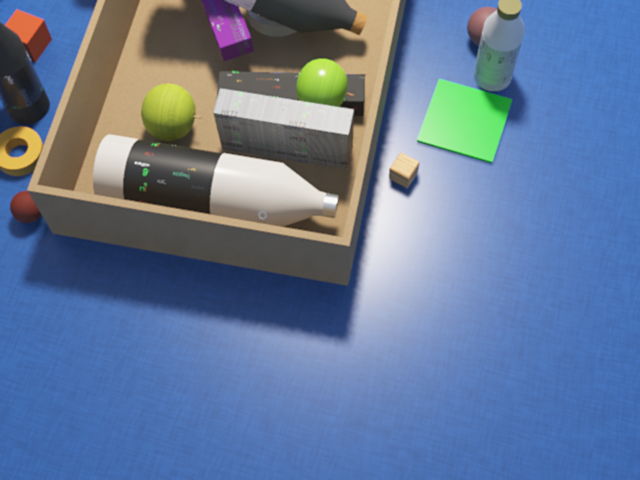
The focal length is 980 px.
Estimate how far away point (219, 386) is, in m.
1.210
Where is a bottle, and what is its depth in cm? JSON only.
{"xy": [499, 46], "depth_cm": 130.1}
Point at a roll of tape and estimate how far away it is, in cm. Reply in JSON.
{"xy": [25, 160], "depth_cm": 133.3}
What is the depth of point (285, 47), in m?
1.428
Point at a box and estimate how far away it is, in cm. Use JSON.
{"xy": [284, 128], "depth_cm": 126.8}
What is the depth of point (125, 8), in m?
1.410
